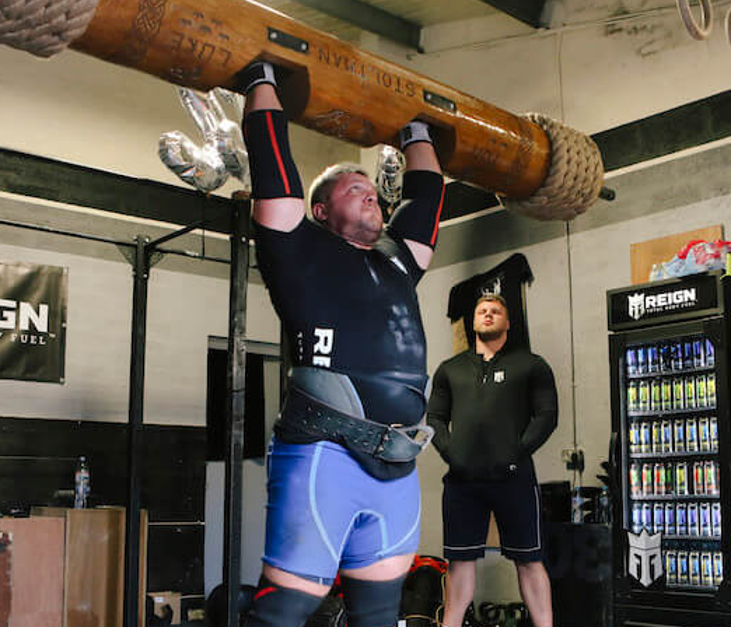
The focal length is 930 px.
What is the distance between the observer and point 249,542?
7246mm

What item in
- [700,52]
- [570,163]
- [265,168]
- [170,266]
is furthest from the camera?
[170,266]

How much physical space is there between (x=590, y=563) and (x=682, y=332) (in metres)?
1.30

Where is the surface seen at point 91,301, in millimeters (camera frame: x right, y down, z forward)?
(-1848, -78, 6265)

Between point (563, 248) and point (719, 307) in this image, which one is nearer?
point (719, 307)

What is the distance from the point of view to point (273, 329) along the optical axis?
7258mm

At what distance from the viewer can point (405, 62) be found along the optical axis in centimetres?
727

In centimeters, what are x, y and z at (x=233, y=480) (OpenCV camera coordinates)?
(-62, 79, 432)

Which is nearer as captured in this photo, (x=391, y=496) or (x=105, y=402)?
(x=391, y=496)

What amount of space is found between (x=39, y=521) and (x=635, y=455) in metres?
3.34

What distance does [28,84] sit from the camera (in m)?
6.17

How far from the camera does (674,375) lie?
4.75 m

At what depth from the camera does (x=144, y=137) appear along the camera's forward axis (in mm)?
6689

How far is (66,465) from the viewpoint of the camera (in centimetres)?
594

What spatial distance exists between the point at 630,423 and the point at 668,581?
2.71 ft

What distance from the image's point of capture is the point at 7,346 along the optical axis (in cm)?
582

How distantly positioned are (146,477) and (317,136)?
122 inches

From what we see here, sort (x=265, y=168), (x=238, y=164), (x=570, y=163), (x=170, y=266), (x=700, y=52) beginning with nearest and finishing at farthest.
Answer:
(x=265, y=168), (x=570, y=163), (x=238, y=164), (x=700, y=52), (x=170, y=266)

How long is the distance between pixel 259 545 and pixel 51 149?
3372 millimetres

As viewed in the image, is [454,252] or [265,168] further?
[454,252]

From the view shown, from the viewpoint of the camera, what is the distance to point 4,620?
4.45 m

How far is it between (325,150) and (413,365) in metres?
5.42

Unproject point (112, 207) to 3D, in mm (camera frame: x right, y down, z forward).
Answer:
(-1771, -737, 6541)
